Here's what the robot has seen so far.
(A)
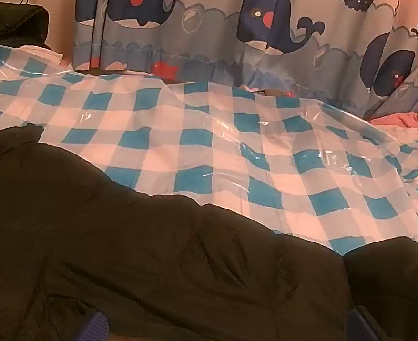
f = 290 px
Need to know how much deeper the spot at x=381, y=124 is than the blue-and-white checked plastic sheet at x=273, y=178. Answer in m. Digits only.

0.473

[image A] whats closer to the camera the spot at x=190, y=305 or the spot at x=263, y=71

spot at x=190, y=305

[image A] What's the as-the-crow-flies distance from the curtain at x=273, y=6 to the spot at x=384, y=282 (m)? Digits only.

0.804

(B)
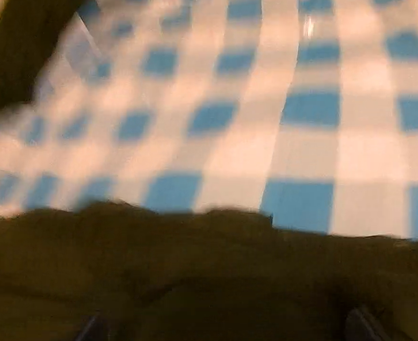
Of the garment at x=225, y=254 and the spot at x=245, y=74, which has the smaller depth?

garment at x=225, y=254

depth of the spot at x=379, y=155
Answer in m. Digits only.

0.178

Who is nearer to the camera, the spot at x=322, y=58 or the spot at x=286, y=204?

spot at x=286, y=204

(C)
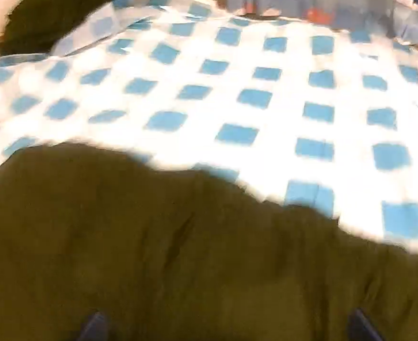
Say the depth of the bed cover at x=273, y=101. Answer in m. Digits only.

0.497

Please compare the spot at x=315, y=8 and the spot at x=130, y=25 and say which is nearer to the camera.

spot at x=130, y=25

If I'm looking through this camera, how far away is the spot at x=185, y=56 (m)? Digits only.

0.622

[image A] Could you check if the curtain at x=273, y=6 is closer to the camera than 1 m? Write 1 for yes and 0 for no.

1

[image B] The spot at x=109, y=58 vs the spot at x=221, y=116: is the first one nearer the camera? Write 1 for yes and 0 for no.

0

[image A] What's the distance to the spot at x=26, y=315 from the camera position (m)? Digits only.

0.156

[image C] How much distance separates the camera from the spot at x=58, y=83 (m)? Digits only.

0.571

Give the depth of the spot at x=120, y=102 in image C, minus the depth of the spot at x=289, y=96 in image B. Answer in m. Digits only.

0.270

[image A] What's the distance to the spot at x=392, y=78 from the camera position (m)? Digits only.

0.881

